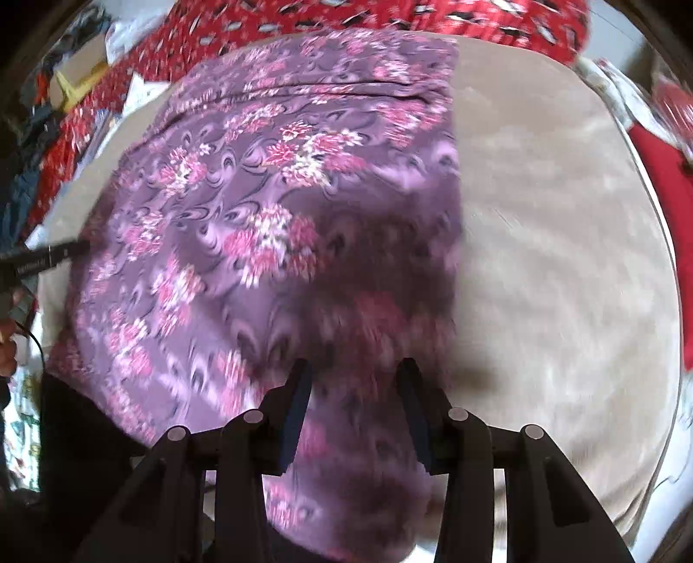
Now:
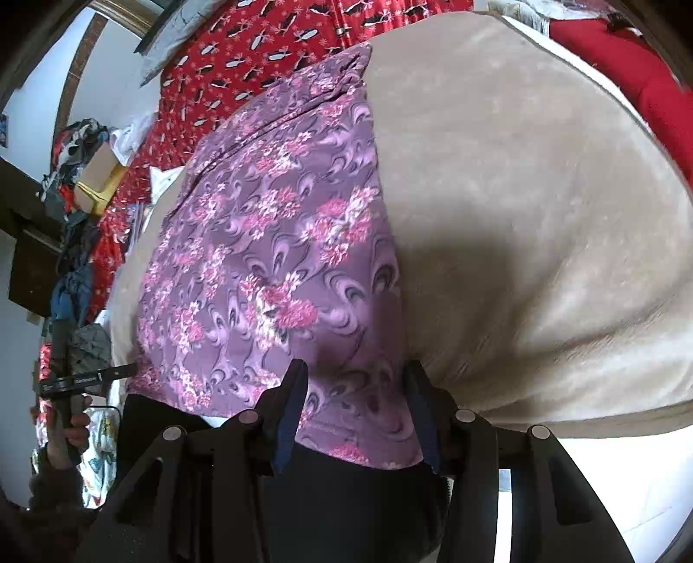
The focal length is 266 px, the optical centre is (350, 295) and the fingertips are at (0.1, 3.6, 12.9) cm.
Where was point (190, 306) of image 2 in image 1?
[135, 323]
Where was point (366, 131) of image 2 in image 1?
[452, 195]
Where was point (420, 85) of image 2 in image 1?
[525, 157]
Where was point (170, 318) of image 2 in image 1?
[106, 314]
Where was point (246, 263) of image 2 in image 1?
[228, 324]
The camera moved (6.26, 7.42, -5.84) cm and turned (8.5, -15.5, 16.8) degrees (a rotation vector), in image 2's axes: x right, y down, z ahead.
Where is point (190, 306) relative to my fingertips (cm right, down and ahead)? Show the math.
Match in image 1: (135, 323)
Lens distortion: too large to triangulate
Depth ~ 23.2 cm
Right of the camera ~ -16.1 cm
Down from the camera ~ 1.1 cm
Offset = (right, down, depth) - fingertips = (-16.1, 1.1, 23.2) - (0.1, 3.6, 12.9) = (-16.2, -2.5, 10.3) cm
Would the fingertips close on that exact spot? no
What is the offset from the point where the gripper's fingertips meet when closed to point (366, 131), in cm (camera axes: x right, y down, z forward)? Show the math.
Match in image 1: (452, 195)
Lens distortion: large, but it has little effect on this depth
Without the rotation = (452, 195) rotated by (-8.5, 15.5, -16.8) degrees = (504, 190)
Parallax in x = 504 - 366 = 138 px
Pixels from centre = 504 - 350 = 154 px
Depth = (focal length * move right - pixels from centre * move ahead) / parallax = (266 * 6.26 - 154 * (-5.84)) / 138 = (1665.16 - (-899.36)) / 138 = 2564.52 / 138 = 18.6 cm
Right of the camera ~ 1.3 cm
Down from the camera ~ -13.4 cm
Offset = (right, down, depth) - fingertips = (1.3, -13.4, 18.6) - (0.1, 3.6, 12.9) = (1.2, -17.0, 5.7) cm
Would the fingertips close on that exact spot? no
